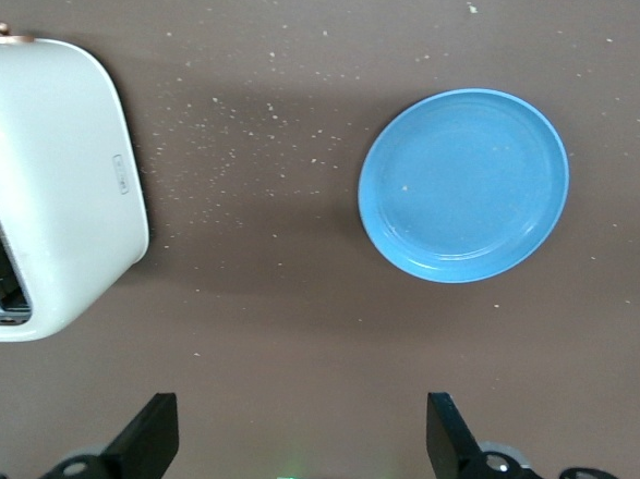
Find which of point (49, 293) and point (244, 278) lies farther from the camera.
point (244, 278)
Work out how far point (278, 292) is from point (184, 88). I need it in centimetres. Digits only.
24.1
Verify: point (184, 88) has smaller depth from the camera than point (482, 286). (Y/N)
Y
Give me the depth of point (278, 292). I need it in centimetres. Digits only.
50.1
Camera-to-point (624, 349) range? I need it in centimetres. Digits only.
49.6
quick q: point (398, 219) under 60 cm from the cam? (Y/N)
Y
